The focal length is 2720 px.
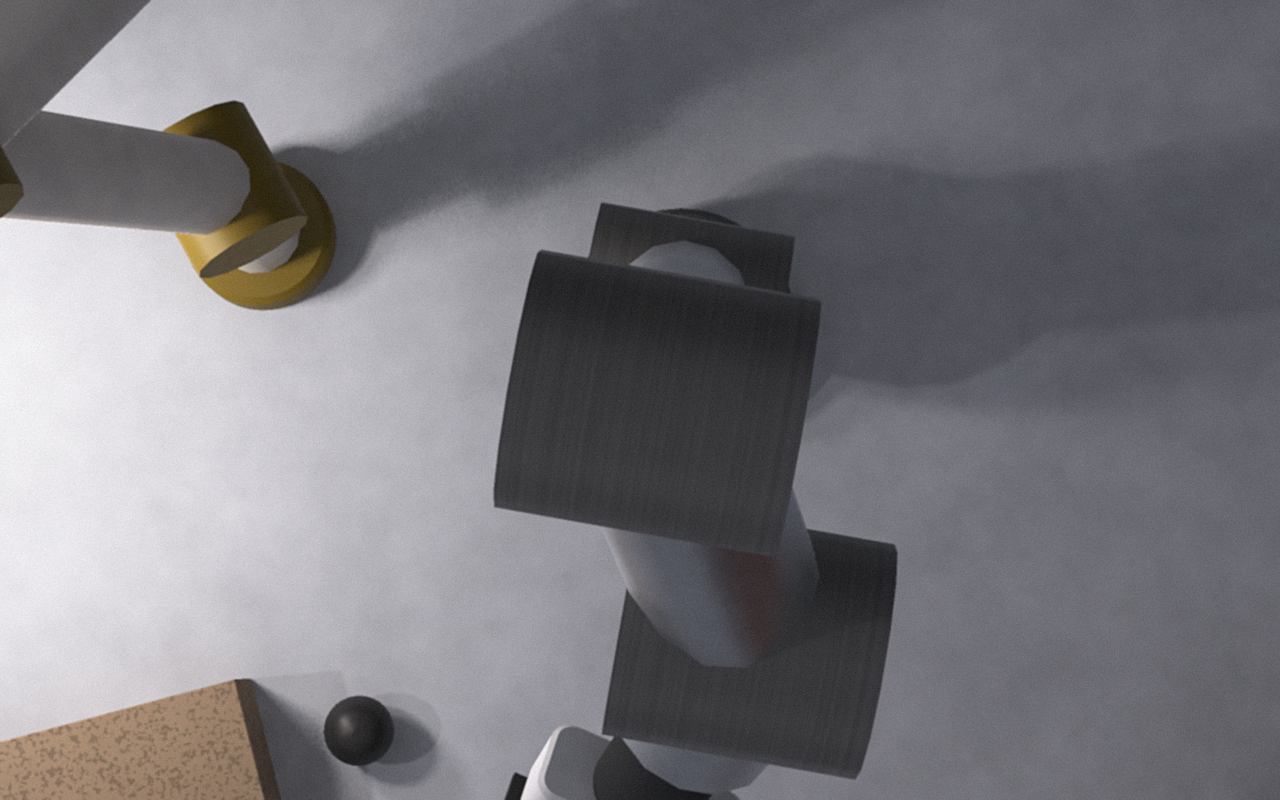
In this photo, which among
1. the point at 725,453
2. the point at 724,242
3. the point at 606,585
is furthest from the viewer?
the point at 606,585

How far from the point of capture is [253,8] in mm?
1720

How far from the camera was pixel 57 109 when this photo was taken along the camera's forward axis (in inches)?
67.48

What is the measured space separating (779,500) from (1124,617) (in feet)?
2.225

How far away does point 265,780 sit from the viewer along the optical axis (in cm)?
162.6

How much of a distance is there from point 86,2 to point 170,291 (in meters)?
0.539

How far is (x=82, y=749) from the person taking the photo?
63.30 inches

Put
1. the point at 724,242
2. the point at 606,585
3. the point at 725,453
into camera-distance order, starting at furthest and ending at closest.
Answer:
the point at 606,585 → the point at 724,242 → the point at 725,453

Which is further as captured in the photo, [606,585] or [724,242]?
[606,585]

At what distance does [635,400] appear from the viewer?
1.051 m

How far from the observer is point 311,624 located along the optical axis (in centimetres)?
168.3

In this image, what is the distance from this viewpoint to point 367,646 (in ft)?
5.516

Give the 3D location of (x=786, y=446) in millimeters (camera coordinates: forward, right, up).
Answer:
(1051, 57, -18)

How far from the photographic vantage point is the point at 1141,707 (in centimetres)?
167.8

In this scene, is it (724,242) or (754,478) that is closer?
(754,478)

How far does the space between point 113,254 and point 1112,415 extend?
63.3 centimetres

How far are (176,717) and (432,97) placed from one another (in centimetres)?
41.9

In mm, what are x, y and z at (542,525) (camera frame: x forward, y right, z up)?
(1689, -61, -78)

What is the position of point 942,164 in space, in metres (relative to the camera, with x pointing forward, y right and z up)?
(1.711, 0.190, 0.148)

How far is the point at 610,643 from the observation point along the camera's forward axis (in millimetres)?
1682

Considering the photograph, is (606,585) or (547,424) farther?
(606,585)

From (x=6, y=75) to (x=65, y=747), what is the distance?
0.566m

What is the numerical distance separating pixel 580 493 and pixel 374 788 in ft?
2.132
